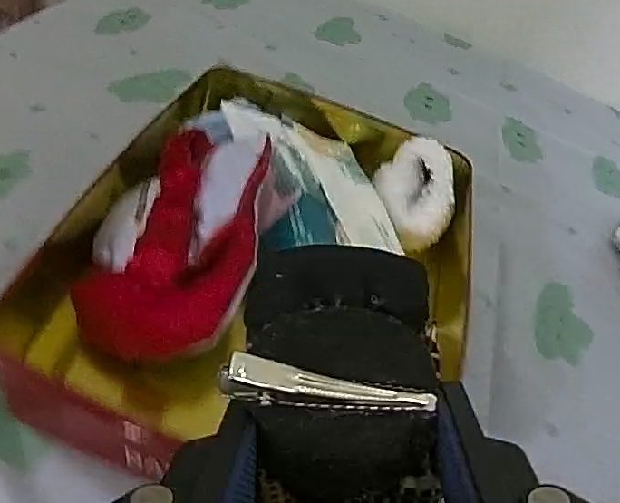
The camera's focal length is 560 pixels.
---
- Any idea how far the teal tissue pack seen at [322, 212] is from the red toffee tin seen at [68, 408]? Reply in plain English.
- It comes to 5.8 in.
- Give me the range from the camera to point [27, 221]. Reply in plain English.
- 10.8 in or so.
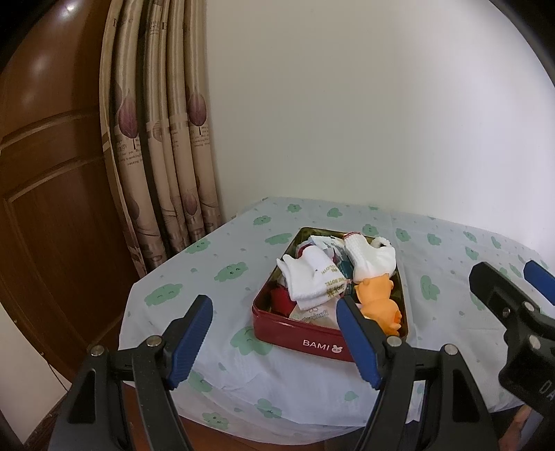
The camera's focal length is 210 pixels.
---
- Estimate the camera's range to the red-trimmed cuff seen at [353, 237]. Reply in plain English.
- Estimated at 11.7 in.
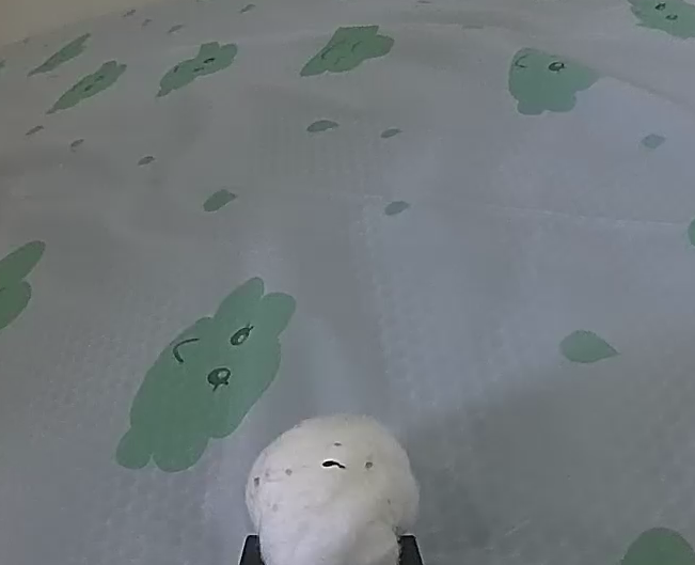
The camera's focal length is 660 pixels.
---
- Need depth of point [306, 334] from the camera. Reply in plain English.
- 7.2 in.
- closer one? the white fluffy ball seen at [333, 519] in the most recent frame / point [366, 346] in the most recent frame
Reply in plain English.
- The white fluffy ball seen at [333, 519] in the most recent frame, by the look of it.
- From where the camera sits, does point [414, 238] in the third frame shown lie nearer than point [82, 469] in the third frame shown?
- no
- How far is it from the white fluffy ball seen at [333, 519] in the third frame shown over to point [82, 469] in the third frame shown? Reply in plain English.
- Straight line: 3.6 in.
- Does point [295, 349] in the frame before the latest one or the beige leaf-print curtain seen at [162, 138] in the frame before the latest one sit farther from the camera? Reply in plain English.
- The beige leaf-print curtain seen at [162, 138] in the frame before the latest one sits farther back.
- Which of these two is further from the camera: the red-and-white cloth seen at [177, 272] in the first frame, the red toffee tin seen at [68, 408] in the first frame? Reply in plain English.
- That's the red-and-white cloth.
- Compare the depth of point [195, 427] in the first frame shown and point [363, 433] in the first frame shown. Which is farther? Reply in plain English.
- Point [195, 427] in the first frame shown sits farther back.
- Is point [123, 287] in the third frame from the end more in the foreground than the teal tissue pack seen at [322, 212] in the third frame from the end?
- yes
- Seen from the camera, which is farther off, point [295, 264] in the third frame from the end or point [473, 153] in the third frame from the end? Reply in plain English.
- Point [473, 153] in the third frame from the end, I'd say.
